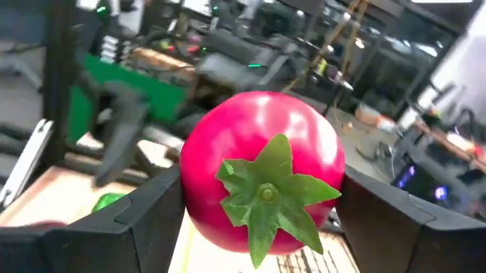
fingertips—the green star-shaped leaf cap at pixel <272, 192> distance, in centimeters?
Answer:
about 2.7 centimeters
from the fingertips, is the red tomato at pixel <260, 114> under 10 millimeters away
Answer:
no
